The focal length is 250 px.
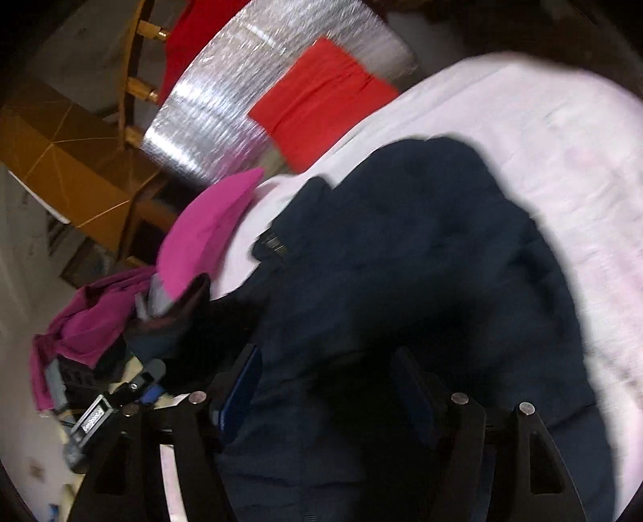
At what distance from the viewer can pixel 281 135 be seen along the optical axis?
66.0cm

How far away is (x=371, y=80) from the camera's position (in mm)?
495

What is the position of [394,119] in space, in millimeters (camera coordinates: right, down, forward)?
(134, -319, 394)

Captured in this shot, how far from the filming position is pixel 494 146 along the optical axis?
18.6 centimetres

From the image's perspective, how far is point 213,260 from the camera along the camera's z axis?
54.2 cm

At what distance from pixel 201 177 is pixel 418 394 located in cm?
108.0

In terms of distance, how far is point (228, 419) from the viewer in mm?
71

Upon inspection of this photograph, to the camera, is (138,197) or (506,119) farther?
(138,197)

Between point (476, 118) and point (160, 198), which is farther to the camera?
point (160, 198)

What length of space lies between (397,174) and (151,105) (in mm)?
1105

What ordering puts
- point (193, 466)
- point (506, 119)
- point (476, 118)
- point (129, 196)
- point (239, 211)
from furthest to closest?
point (129, 196)
point (239, 211)
point (476, 118)
point (506, 119)
point (193, 466)

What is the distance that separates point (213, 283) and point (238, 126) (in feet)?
1.94

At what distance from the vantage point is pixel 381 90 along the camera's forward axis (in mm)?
493

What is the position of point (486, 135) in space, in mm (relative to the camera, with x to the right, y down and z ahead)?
(183, -167, 200)

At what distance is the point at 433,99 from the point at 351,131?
230 millimetres

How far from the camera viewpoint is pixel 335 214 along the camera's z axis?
0.28 metres

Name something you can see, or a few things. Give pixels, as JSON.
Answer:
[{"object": "brown box", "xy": [68, 169]}, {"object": "purple cloth", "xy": [88, 321]}]

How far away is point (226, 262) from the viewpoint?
57.5cm
